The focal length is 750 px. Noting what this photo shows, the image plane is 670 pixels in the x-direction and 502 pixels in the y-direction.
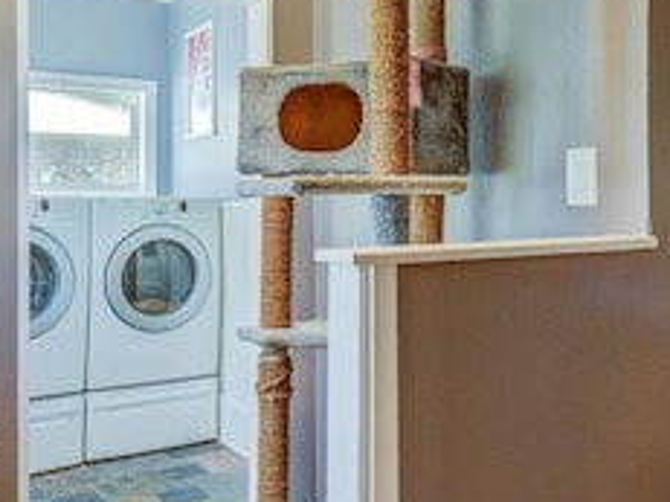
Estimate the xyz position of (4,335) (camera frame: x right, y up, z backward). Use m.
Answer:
(-0.92, -0.24, -2.17)

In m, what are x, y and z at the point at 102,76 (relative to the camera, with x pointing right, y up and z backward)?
(-1.38, 1.05, -4.59)

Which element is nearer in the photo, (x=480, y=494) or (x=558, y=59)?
(x=480, y=494)

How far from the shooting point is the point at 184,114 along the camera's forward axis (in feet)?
15.0

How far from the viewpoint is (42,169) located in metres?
4.48

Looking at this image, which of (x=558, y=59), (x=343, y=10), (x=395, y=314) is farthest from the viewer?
(x=343, y=10)

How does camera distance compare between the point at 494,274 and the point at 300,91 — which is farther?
the point at 300,91

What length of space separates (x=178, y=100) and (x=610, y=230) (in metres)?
3.56

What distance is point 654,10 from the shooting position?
1468 mm

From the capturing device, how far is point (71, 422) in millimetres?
3694

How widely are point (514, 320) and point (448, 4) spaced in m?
1.04

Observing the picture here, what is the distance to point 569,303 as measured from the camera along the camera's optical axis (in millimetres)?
1399

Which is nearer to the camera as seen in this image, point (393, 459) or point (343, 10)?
point (393, 459)

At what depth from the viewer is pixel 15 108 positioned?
2.15 metres

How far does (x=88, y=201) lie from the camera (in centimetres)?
370

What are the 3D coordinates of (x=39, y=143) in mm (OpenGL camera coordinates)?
(-1706, 627, -4465)

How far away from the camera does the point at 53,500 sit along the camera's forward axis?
3.36 meters

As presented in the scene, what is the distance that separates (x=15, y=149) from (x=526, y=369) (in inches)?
61.3

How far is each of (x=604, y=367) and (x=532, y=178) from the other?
0.53 m

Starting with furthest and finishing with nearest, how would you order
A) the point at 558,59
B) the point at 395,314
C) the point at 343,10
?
the point at 343,10 → the point at 558,59 → the point at 395,314

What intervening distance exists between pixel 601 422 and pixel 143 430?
2.91m

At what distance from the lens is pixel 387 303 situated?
1.21 m

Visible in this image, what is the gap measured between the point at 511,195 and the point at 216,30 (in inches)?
107
